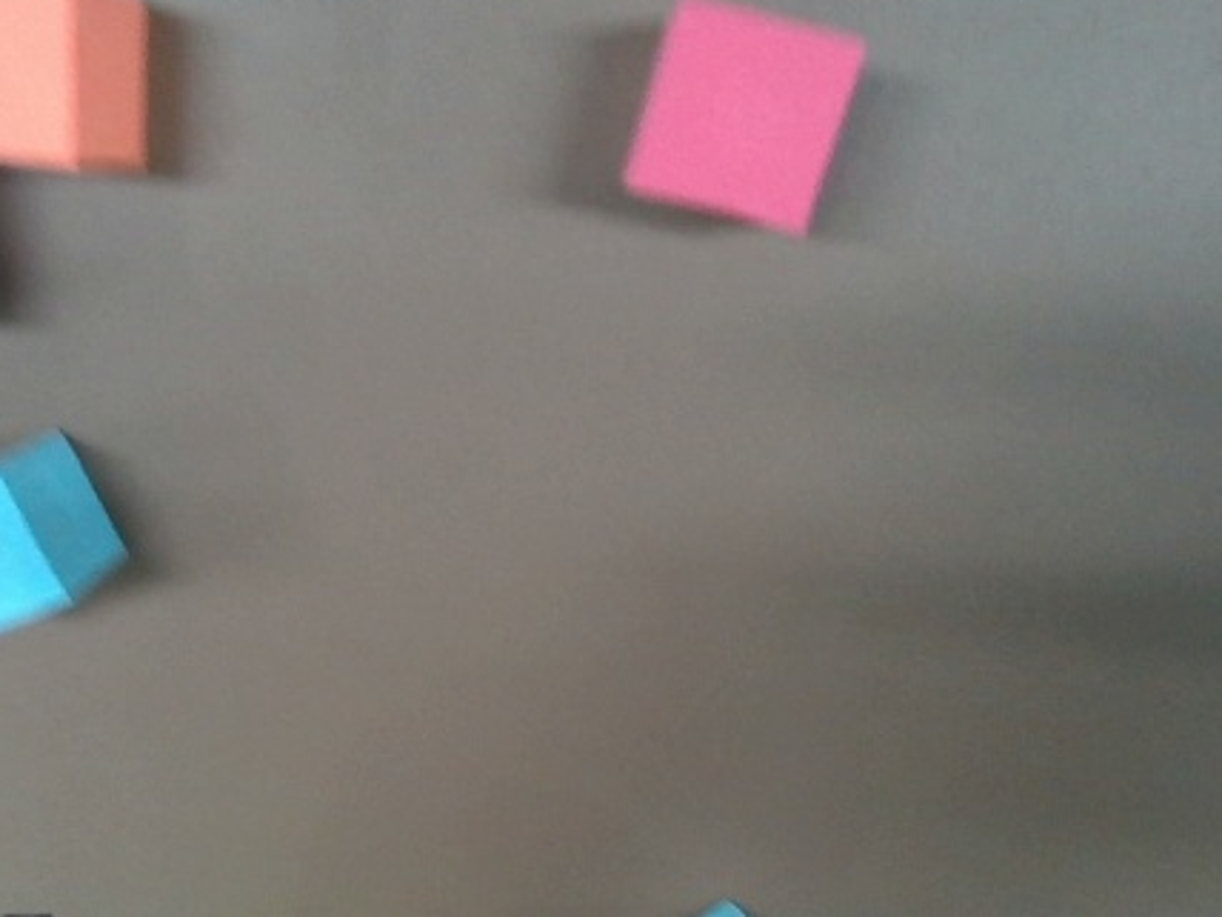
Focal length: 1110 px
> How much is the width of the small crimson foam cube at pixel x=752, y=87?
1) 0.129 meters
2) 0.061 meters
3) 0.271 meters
2) 0.061 meters
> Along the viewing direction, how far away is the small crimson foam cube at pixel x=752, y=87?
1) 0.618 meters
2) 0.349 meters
2) 0.349 meters
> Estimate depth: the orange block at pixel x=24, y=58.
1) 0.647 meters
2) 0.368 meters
2) 0.368 meters
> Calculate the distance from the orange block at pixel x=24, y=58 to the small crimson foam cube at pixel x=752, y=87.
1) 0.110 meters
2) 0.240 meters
2) 0.240 meters
